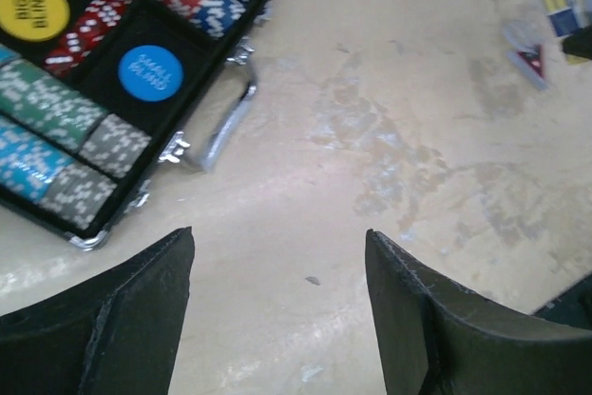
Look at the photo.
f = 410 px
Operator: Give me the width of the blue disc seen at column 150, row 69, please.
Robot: 51 mm
